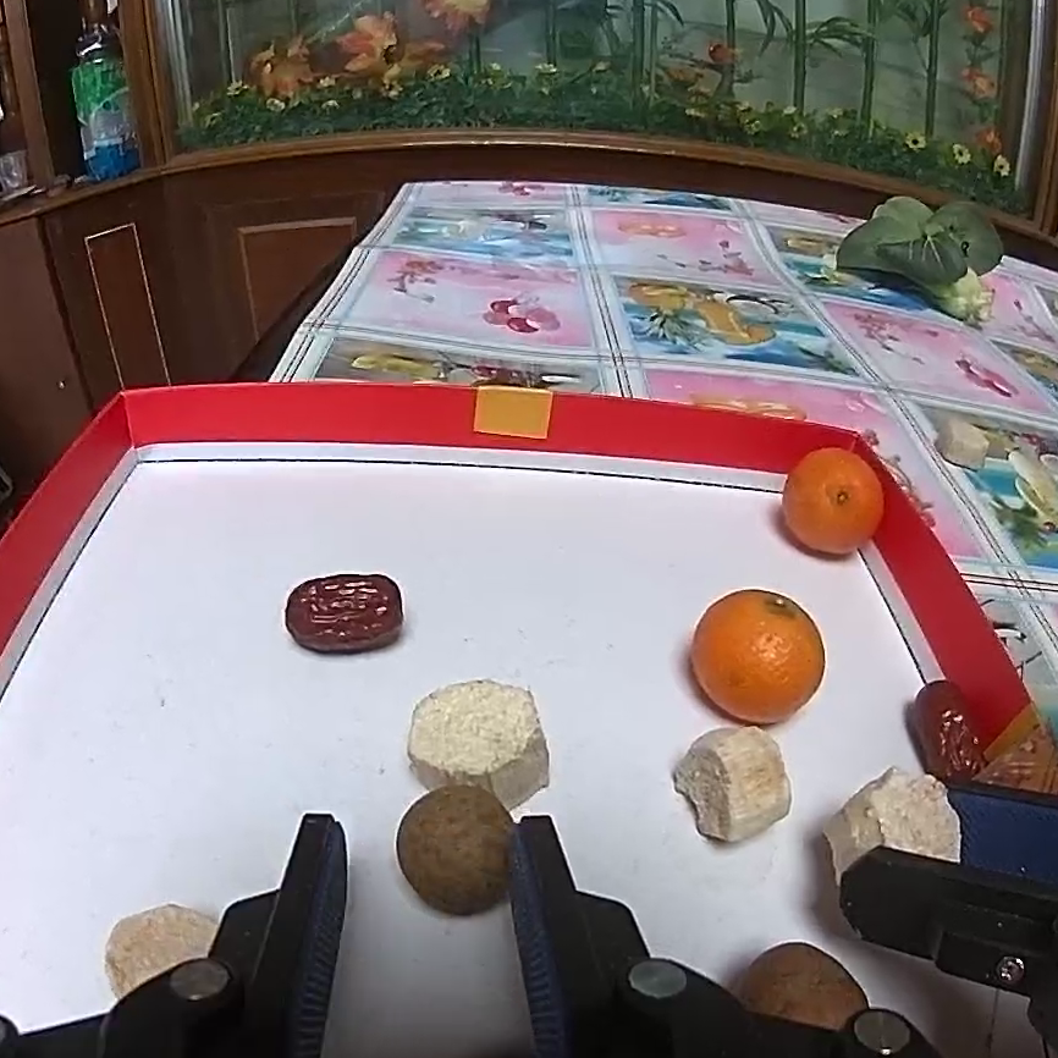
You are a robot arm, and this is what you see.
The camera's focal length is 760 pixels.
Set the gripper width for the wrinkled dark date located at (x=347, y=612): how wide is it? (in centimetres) 1.8 cm
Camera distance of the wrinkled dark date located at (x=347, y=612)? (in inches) 6.9 in
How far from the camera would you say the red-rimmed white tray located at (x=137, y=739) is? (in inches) 6.4 in
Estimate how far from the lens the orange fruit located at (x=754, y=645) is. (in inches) 6.1 in
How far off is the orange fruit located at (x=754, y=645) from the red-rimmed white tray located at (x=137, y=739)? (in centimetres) 14.0 cm
